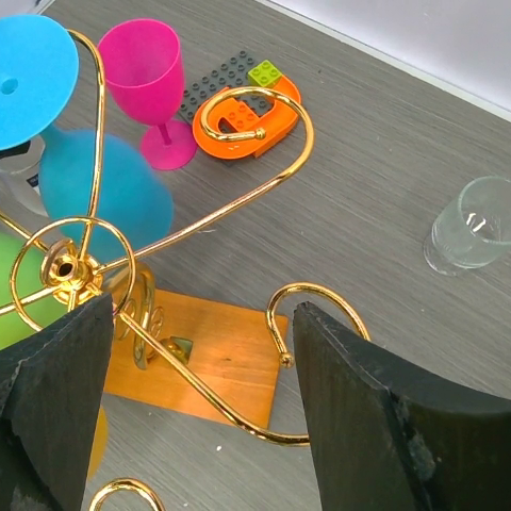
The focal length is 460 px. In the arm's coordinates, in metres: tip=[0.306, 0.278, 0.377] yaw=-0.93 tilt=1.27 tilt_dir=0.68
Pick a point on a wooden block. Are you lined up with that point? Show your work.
Wooden block: at (234, 362)
Spot straight below the gripper: (241, 400)
Error right in the picture ~ -0.006 m
Error up in the picture ~ 0.038 m
Picture right, in the arm's axes = (cos(yaw), sin(yaw)) = (cos(-0.93), sin(-0.93)) = (0.598, -0.802)
Picture up, in the arm's axes = (-sin(yaw), cos(yaw)) = (0.802, 0.598)
Move = error right * picture right + error up * picture up = -0.006 * (0.598, -0.802) + 0.038 * (0.802, 0.598) = (0.027, 0.028) m
New position = tip + move = (0.306, 0.278) + (0.027, 0.028) = (0.333, 0.306) m
Length of the move = sqrt(0.027**2 + 0.028**2) = 0.039 m
Lined up (within 0.02 m)? 0.039 >= 0.02, so no
